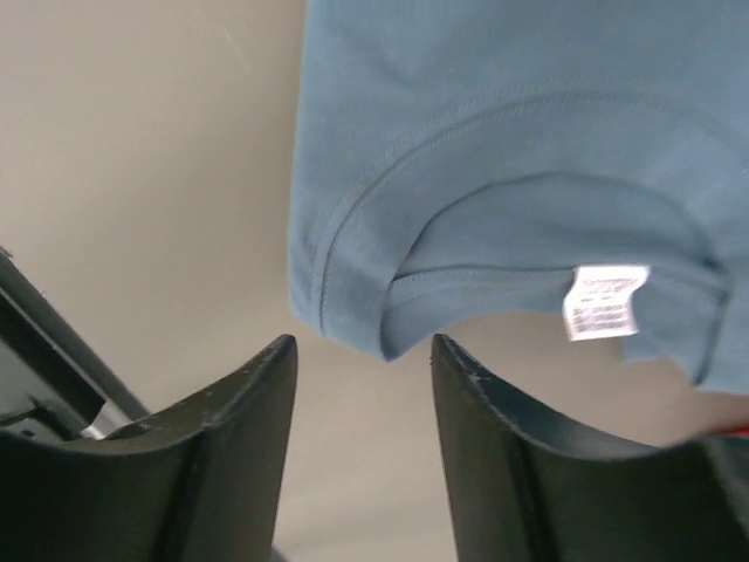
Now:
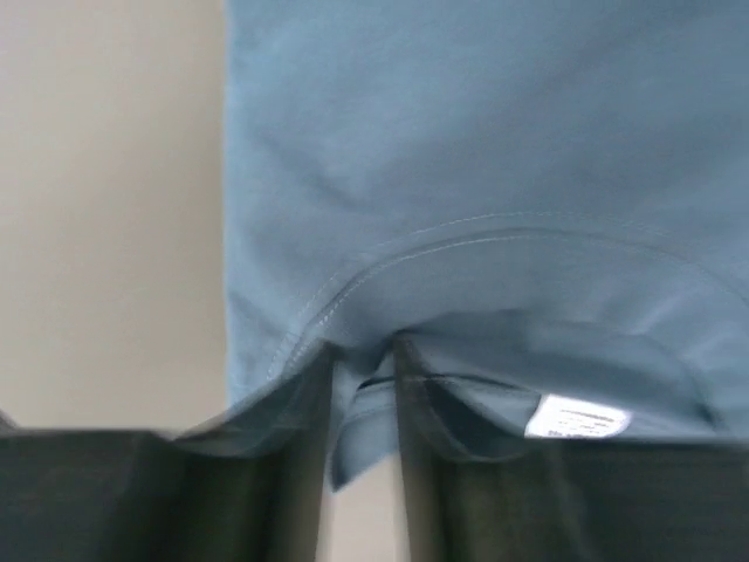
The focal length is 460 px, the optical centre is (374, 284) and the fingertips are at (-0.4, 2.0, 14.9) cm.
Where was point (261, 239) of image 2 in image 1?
[331, 120]
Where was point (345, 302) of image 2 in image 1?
[392, 181]
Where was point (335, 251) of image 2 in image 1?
[392, 130]
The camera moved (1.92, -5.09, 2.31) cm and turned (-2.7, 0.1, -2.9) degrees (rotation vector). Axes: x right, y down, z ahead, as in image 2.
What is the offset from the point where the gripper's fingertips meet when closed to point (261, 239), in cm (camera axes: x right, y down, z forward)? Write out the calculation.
In image 1: (331, 120)
Lens distortion: small
With the camera's turn undone = (331, 120) rotated by (2.7, -0.1, 2.9) degrees = (338, 93)
Disparity in y = 93 - 239 = -146 px
Pixels from centre = 93 - 284 = -191 px
Depth = (focal length * move down - pixels from centre * move ahead) / disparity = (460 * (-5.09) - (-191) * 2.31) / (-146) = (-2341.4 - (-441.21)) / (-146) = -1900.19 / (-146) = 13.0 cm
Right of the camera = (x - centre x) * depth / focal length = (261 - 374) * 13.0 / 460 = -3.2 cm
Down from the camera = (y - centre y) * depth / focal length = (239 - 284) * 13.0 / 460 = -1.3 cm
Offset = (right, down, depth) - fingertips = (-3.2, -1.3, 13.0) - (-0.4, 2.0, 14.9) = (-2.8, -3.3, -1.9) cm
If I closed now, would that point be between the fingertips? no
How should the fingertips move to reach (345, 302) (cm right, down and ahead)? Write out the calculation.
In image 1: (392, 181)
Lens distortion: small
With the camera's turn undone = (392, 181) rotated by (2.7, -0.1, 2.9) degrees = (397, 159)
Disparity in y = 159 - 302 = -143 px
Pixels from centre = 159 - 284 = -125 px
Depth = (focal length * move down - pixels from centre * move ahead) / disparity = (460 * (-5.09) - (-125) * 2.31) / (-143) = (-2341.4 - (-288.75)) / (-143) = -2052.65 / (-143) = 14.4 cm
Right of the camera = (x - centre x) * depth / focal length = (345 - 374) * 14.4 / 460 = -0.9 cm
Down from the camera = (y - centre y) * depth / focal length = (302 - 284) * 14.4 / 460 = 0.6 cm
Offset = (right, down, depth) - fingertips = (-0.9, 0.6, 14.4) - (-0.4, 2.0, 14.9) = (-0.5, -1.4, -0.5) cm
If I closed now, would that point be between the fingertips? maybe
